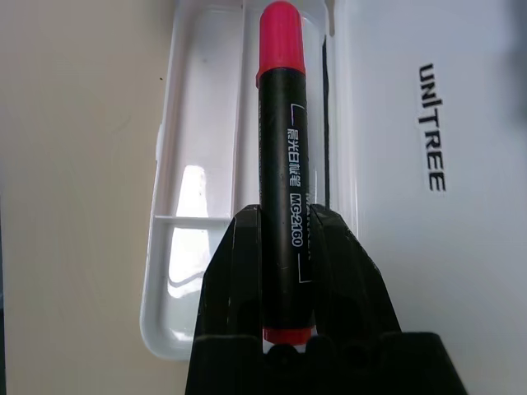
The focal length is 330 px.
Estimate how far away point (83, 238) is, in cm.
16.0
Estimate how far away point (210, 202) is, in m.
0.164
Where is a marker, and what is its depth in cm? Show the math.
Pixel: (281, 78)
Edges: (259, 174), (308, 172)
Size in pixels = √((308 − 259)² + (174 − 172)²) = 49 px
True size ≈ 1.7 cm
Distance from the camera = focal length × true size / size in pixels = 330 × 1.7 / 49 = 11.4 cm
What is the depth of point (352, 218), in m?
0.151
